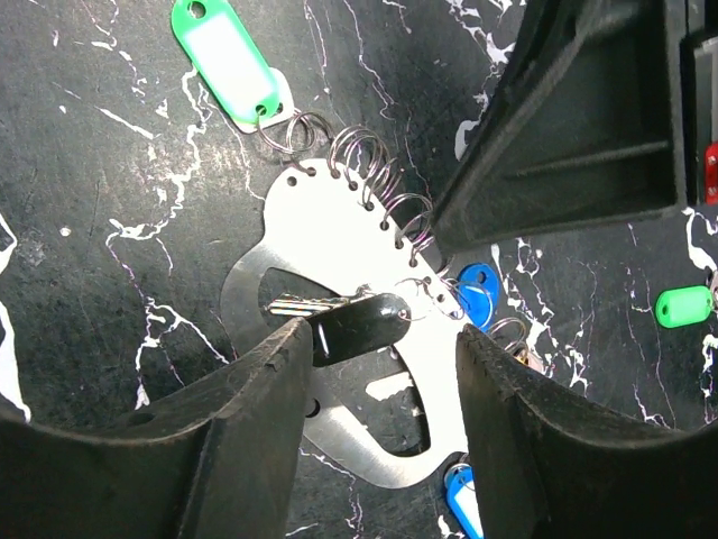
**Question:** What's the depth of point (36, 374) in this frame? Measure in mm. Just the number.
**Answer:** 161

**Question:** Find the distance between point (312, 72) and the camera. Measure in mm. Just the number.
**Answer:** 191

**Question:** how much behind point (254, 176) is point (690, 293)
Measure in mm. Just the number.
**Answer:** 93

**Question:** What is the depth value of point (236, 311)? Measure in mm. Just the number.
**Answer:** 183

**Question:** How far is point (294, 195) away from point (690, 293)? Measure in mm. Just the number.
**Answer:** 244

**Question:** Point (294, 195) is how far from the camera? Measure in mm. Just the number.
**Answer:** 189

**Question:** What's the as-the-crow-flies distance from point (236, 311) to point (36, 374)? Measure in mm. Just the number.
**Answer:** 65

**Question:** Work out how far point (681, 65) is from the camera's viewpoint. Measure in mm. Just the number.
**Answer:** 124

